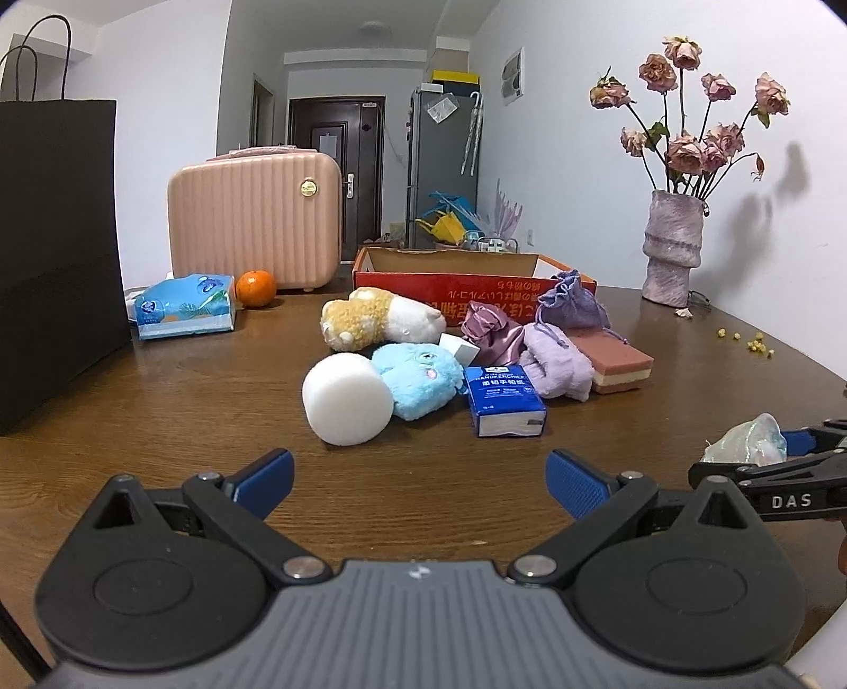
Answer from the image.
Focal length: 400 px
Give the 3D coordinates of the blue tissue pack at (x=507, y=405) relative to the camera origin, in inches, with the axis convention x right, y down, z forward.
2.5, 1.5, 11.3

Measured from the camera, what are the coordinates of the yellow plush along x right, y down, z forward? Please use inches.
-2.0, -1.6, 16.6

Assuming the axes x right, y down, z forward, what is the location of the white foam puck in inches relative to the camera?
-1.9, 1.2, 10.1

